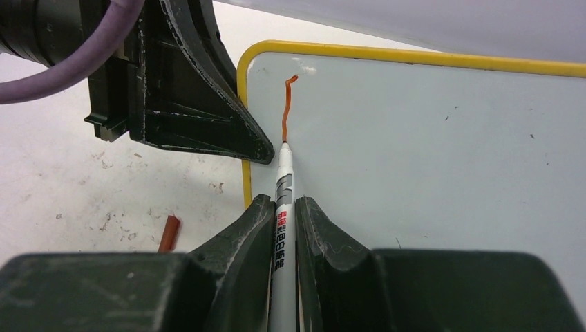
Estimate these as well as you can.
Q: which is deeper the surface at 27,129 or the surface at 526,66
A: surface at 27,129
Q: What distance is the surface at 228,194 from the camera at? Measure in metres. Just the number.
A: 0.350
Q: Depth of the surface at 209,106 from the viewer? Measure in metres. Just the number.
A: 0.174
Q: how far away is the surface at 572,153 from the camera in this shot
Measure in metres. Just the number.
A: 0.165
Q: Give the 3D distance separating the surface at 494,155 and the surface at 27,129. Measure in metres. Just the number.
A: 0.554
